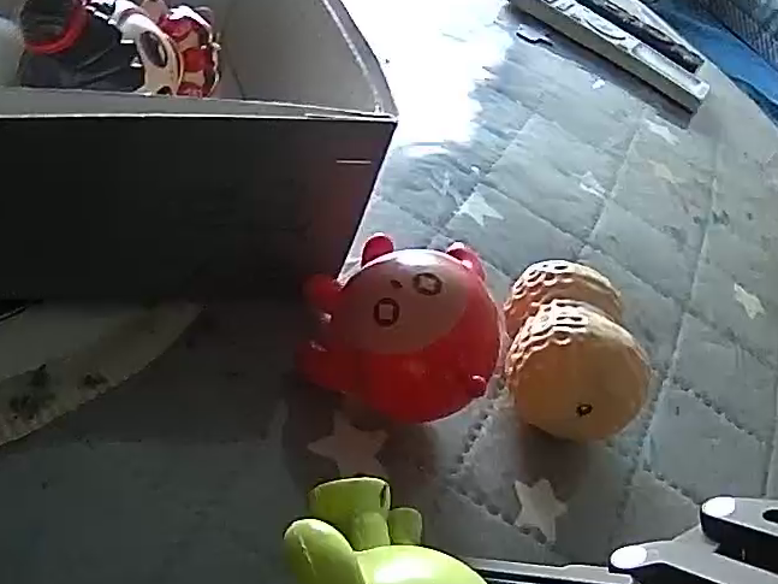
Q1. If the box drawn around the tan toy at (575,352) is expanded until it covers the red toy at (413,340) too, which vertical edge of the box stays where it was, the left or right one?
A1. Right

Q2. Would sliding the red toy at (413,340) a little rightward in the image bring it nearer to the tan toy at (575,352)?
A2. Yes

Q3. Going by the picture, should the quilted table cover at (755,310) be shifted left or right to make it less off-centre?
A3. Left

